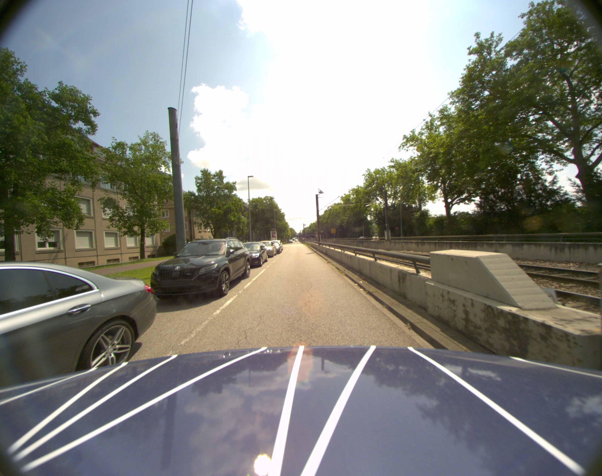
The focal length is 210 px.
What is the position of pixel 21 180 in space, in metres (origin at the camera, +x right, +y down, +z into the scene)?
(-15.24, -3.26, 11.46)

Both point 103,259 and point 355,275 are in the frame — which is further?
point 103,259

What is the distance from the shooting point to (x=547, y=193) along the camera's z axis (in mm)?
19677

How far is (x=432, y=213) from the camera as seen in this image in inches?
1539

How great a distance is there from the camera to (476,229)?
25.1 m

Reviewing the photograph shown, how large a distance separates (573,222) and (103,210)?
136ft

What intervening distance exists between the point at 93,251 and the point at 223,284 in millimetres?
27459

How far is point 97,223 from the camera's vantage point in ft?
79.4

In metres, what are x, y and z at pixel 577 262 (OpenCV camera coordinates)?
(11.15, 0.91, 8.58)

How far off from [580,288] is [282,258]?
1555 centimetres

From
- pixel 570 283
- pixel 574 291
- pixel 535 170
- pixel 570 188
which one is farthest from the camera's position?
pixel 535 170

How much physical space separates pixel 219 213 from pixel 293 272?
32.4 m

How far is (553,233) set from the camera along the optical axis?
709 inches

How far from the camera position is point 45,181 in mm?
12410

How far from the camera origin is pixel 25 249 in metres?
17.6

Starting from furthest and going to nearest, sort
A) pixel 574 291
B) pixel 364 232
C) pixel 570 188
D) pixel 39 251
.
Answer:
pixel 364 232 > pixel 39 251 > pixel 570 188 > pixel 574 291

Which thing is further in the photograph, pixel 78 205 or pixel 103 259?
pixel 103 259

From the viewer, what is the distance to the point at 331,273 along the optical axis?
9.72 metres

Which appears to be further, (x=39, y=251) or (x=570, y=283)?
(x=39, y=251)

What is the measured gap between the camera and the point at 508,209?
21.8 meters

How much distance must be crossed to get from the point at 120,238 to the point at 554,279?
125 feet

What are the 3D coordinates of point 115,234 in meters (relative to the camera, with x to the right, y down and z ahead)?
(-23.66, -0.70, 26.76)

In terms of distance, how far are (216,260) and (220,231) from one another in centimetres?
3542
